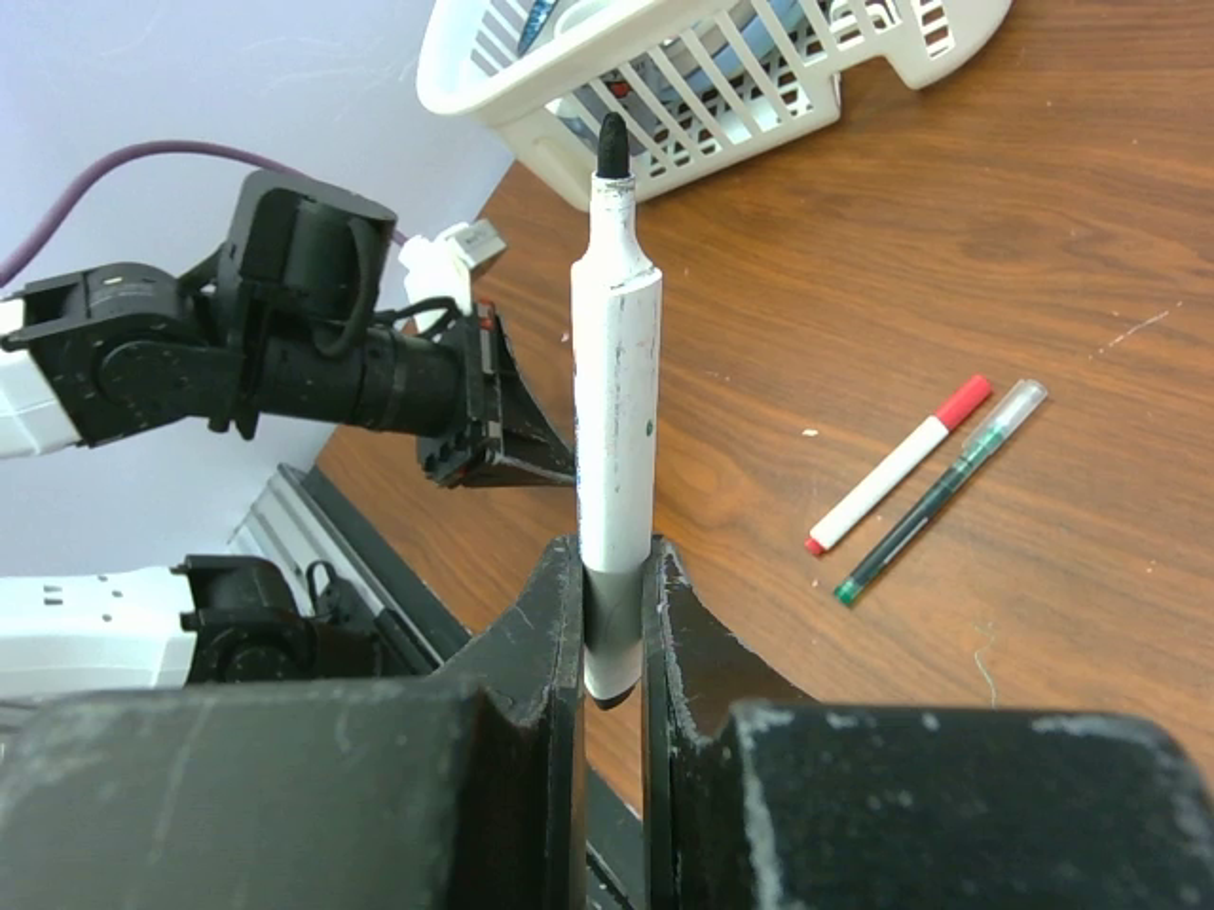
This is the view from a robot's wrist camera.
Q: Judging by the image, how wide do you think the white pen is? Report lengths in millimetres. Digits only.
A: 12
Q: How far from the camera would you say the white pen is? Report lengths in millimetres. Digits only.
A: 108
